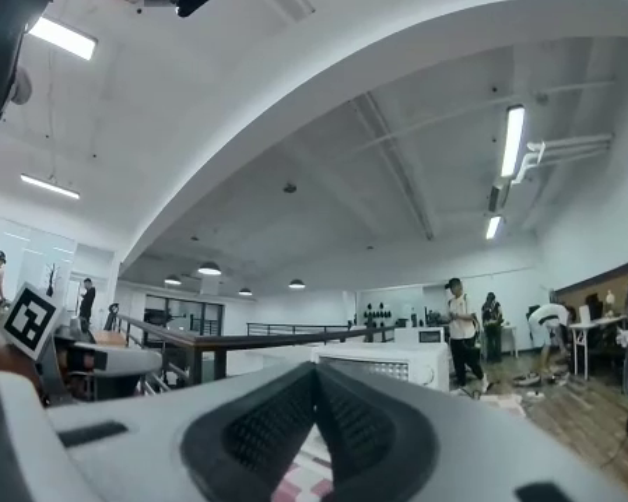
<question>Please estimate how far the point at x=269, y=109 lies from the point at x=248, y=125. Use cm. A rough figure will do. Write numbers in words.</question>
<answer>Seventeen centimetres</answer>
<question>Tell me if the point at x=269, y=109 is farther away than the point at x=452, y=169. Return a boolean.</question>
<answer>False</answer>
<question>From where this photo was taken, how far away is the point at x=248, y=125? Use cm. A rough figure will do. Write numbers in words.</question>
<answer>One hundred ten centimetres</answer>
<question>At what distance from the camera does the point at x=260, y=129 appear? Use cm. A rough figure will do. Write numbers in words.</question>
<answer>One hundred thirteen centimetres</answer>
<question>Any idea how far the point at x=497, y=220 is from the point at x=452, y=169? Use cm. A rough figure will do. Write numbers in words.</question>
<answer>One hundred fifty-one centimetres</answer>
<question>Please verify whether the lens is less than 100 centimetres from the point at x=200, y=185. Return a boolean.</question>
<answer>False</answer>
